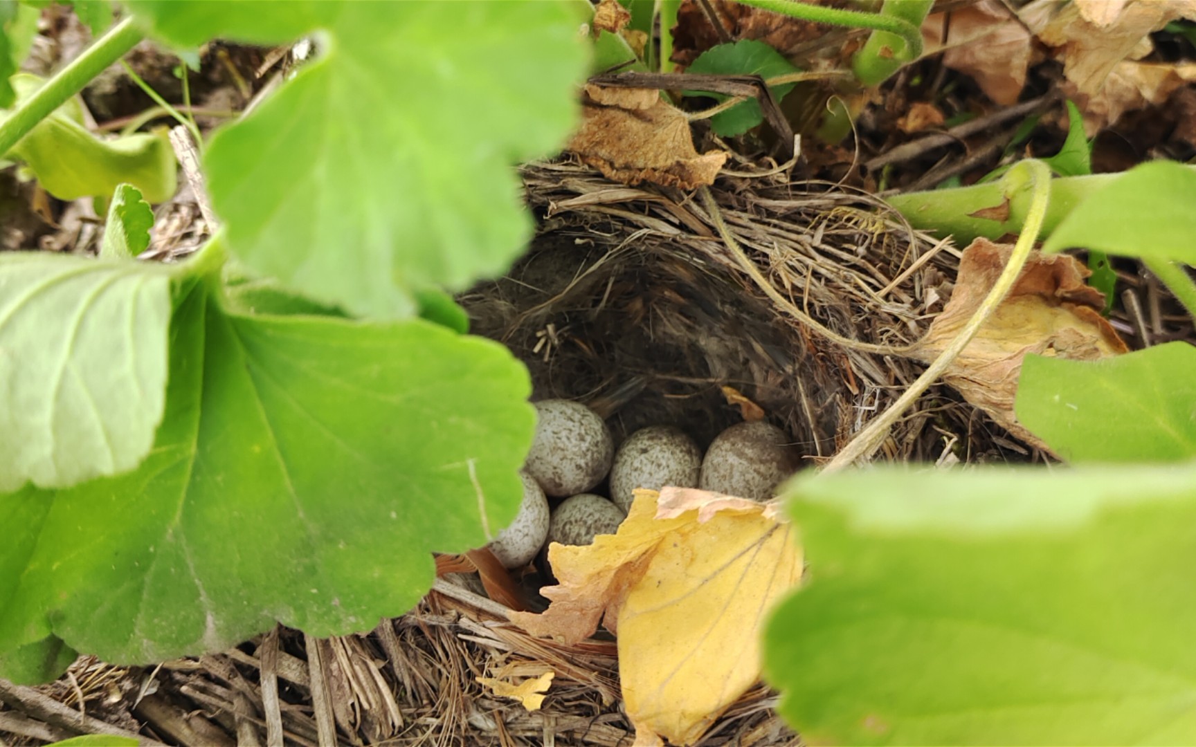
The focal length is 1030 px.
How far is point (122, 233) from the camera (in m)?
0.180
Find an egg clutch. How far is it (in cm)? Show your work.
Pixel: (623, 471)
Edges: (523, 495), (791, 445)
Size in pixels = sqrt((791 - 523)**2 + (495 - 445)**2) = 273 px
Physical size ~ 6.6 cm
Depth = focal length * physical size / size in pixels = 1030 * 6.6 / 273 = 24.9 cm
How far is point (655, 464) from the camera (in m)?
0.250
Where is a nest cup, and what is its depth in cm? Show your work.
Pixel: (711, 313)
Edges: (463, 295), (922, 324)
Size in pixels = sqrt((922 - 463)**2 + (324 - 295)**2) = 460 px
Physical size ~ 10.3 cm
Depth = focal length * physical size / size in pixels = 1030 * 10.3 / 460 = 23.1 cm
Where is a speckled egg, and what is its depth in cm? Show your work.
Pixel: (749, 461)
Edges: (701, 476), (794, 448)
Size in pixels = sqrt((794 - 701)**2 + (476 - 448)**2) = 97 px
Physical size ~ 2.3 cm
Depth = focal length * physical size / size in pixels = 1030 * 2.3 / 97 = 24.4 cm
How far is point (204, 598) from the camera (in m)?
0.172
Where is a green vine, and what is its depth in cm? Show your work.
Pixel: (974, 325)
Edges: (832, 471), (1050, 177)
Size in pixels = sqrt((1050 - 832)**2 + (471 - 177)**2) = 366 px
Physical size ~ 6.4 cm
Depth = focal length * physical size / size in pixels = 1030 * 6.4 / 366 = 18.0 cm
